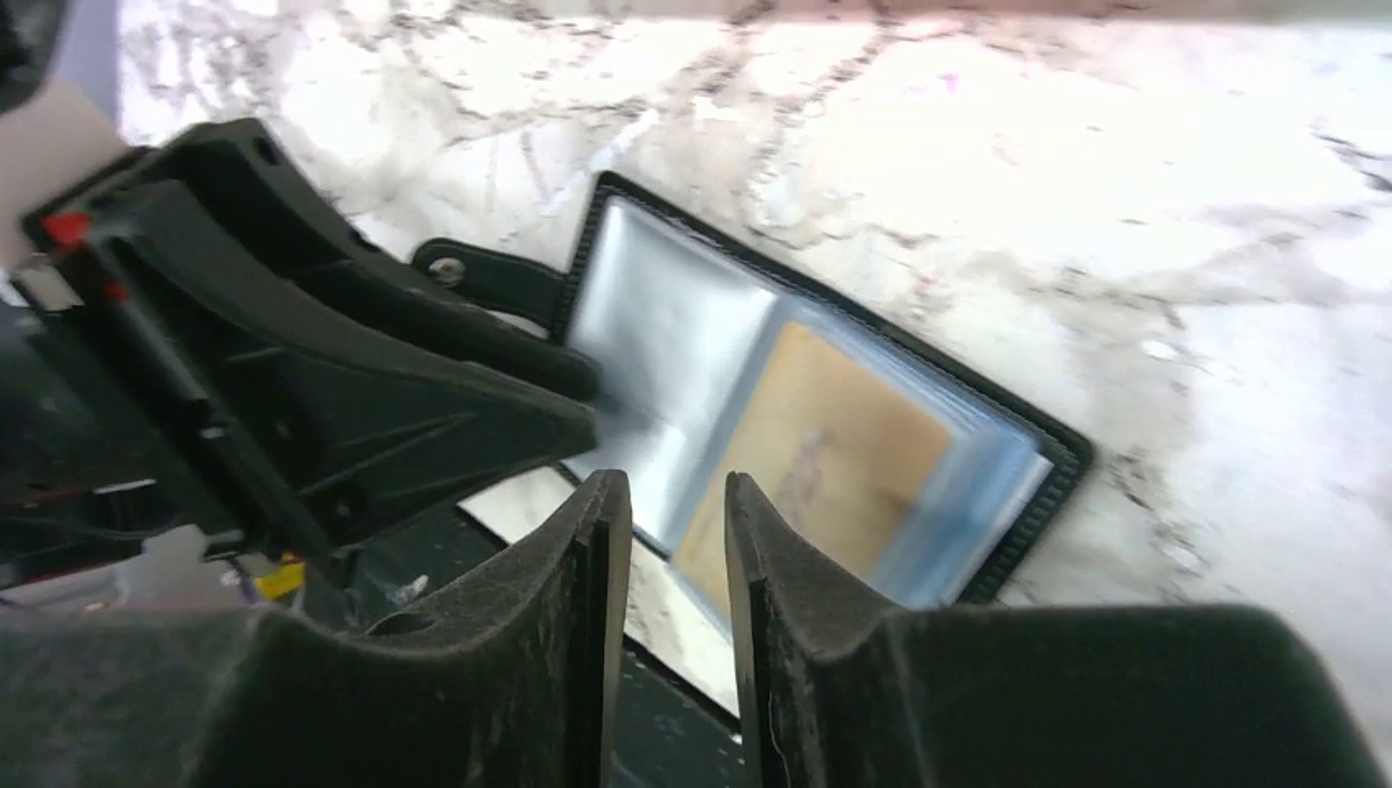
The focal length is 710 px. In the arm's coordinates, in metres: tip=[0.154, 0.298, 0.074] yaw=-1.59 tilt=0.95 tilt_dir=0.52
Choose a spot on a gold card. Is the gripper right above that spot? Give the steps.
Gold card: at (837, 444)
Where the gripper would land: (792, 453)
Error right in the image ≈ 0.013 m
Error up in the image ≈ 0.003 m
Image right, in the arm's axes = (cos(yaw), sin(yaw)) = (cos(-1.59), sin(-1.59)) = (-0.019, -1.000)
Image up, in the arm's axes = (-sin(yaw), cos(yaw)) = (1.000, -0.019)
Move = error right × image right + error up × image up = 0.013 × (-0.019, -1.000) + 0.003 × (1.000, -0.019) = (0.003, -0.013) m
Target = tip + move = (0.154, 0.298) + (0.003, -0.013) = (0.157, 0.285) m
Distance to move = √(0.003² + (-0.013)²) = 0.013 m
Lined up (within 0.02 m)? 0.013 < 0.02, so yes
